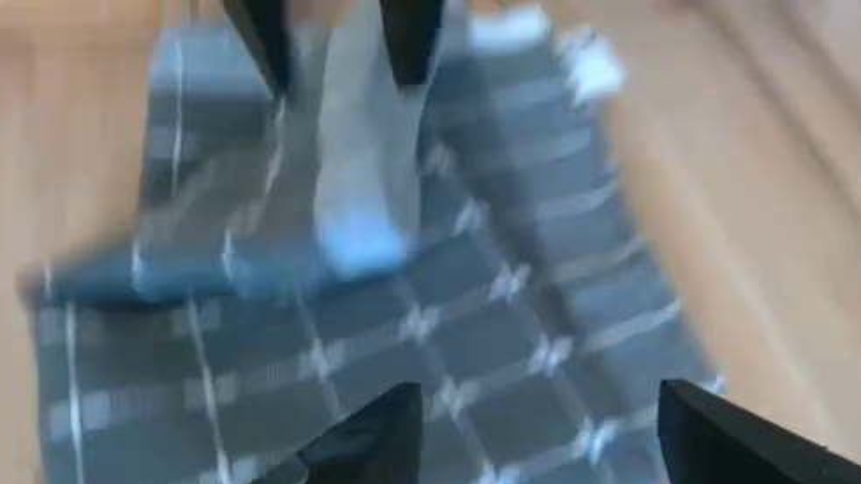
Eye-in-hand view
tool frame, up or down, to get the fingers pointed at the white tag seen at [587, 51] up
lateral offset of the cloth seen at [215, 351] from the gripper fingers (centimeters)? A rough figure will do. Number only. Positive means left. +11
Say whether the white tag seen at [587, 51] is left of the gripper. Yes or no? No.
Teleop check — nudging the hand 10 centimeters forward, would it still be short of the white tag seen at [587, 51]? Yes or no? Yes.
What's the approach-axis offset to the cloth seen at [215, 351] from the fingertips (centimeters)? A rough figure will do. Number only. 9
